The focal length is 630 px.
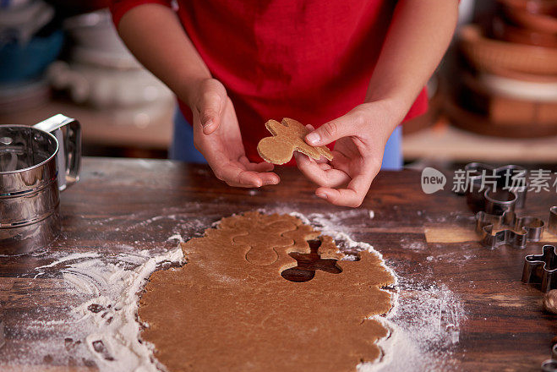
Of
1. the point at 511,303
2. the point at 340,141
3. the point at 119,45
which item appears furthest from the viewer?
the point at 119,45

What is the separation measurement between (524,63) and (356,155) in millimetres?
1372

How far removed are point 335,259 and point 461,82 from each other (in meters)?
1.81

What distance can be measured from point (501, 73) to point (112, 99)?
1429 mm

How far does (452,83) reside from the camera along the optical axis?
9.27ft

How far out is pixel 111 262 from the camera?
1051 mm

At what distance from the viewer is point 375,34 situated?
53.8 inches

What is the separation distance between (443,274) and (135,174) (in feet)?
2.19

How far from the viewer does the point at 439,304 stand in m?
0.97

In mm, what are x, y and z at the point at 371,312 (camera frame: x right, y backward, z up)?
(140, -950, -191)

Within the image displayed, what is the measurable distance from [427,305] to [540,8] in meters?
1.63

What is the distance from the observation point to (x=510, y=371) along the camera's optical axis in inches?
33.2

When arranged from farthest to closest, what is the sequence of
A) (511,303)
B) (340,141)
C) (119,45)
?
(119,45) > (340,141) > (511,303)

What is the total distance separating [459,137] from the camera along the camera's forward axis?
244 centimetres

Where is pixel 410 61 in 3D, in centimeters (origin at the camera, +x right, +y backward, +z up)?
(26, -122, 24)

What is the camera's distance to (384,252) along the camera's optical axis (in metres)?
1.10

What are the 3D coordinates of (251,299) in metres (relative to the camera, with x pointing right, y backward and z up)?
(-0.04, -0.96, -0.17)

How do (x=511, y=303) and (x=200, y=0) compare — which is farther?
(x=200, y=0)

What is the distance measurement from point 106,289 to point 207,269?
163mm

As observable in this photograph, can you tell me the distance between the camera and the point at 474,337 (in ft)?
2.97

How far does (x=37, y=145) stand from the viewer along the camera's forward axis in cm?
111

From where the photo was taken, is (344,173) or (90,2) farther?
(90,2)

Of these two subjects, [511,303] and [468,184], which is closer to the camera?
[511,303]
